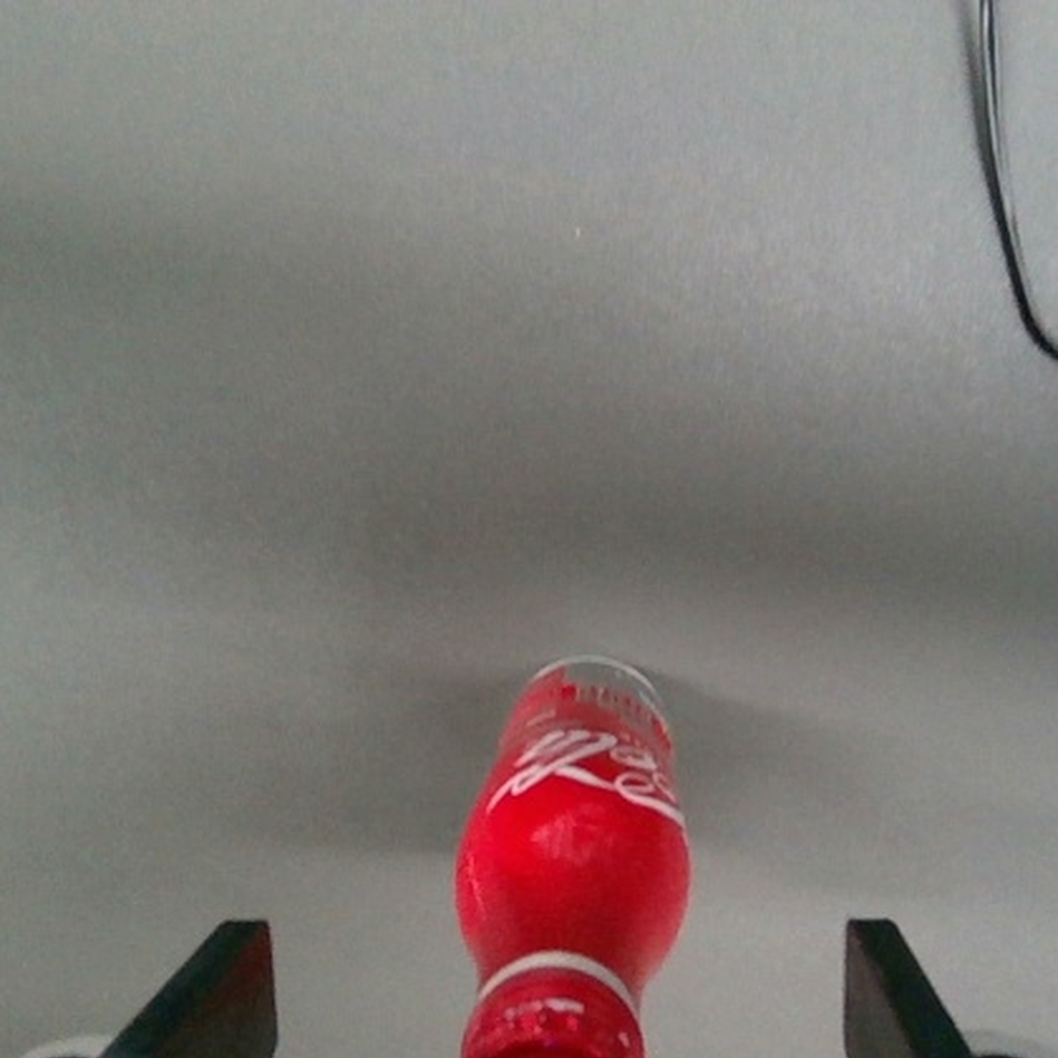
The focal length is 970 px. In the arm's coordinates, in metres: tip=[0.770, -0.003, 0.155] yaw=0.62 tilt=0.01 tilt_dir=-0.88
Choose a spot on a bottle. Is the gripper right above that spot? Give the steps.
Bottle: at (573, 855)
Spot straight below the gripper: (548, 938)
Gap right in the image ≈ 0.003 m
Gap up in the image ≈ 0.000 m
Image right, in the arm's axes = (cos(yaw), sin(yaw)) = (cos(0.62), sin(0.62)) = (0.814, 0.581)
Image up, in the arm's axes = (-sin(yaw), cos(yaw)) = (-0.581, 0.814)
Move = gap right * image right + gap up * image up = 0.003 * (0.814, 0.581) + 0.000 * (-0.581, 0.814) = (0.002, 0.002) m
Target = tip + move = (0.770, -0.003) + (0.002, 0.002) = (0.772, -0.001) m
Distance to move = sqrt(0.002^2 + 0.002^2) = 0.003 m
Lined up (within 0.02 m)? 0.003 < 0.02, so yes
